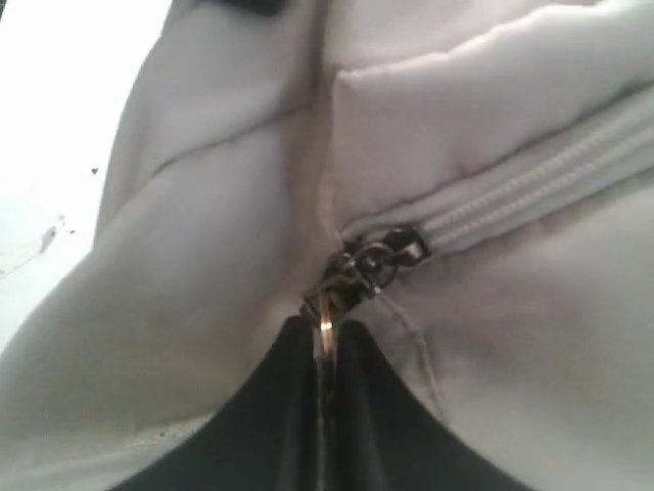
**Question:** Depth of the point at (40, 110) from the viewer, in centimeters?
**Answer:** 32.7

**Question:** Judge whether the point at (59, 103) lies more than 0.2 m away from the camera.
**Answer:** yes

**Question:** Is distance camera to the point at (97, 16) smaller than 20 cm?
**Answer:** no

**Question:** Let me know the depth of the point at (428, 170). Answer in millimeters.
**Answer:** 128

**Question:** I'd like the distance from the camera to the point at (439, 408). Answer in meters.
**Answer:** 0.126

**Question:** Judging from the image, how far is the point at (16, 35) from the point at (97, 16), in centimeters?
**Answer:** 6.4

